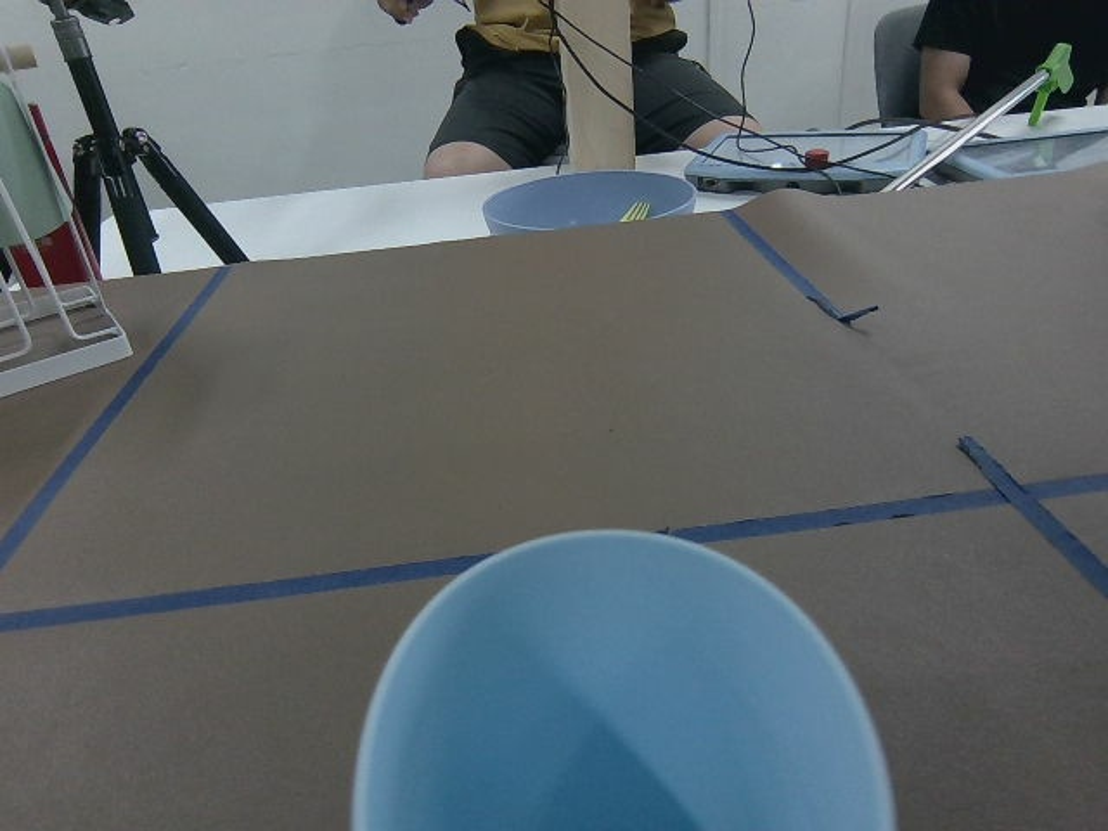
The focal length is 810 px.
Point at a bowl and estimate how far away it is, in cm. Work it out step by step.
Location: (572, 199)
Edge pixels: (483, 210), (691, 186)
Apparent span = sqrt((691 - 483)^2 + (210 - 186)^2) = 209 px
Actual span: about 19.7 cm
Depth = focal length * actual span / apparent span = 810 * 19.7 / 209 = 76.3 cm
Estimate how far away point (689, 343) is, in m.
0.445
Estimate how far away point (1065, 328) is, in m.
0.423
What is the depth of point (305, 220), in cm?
111.8
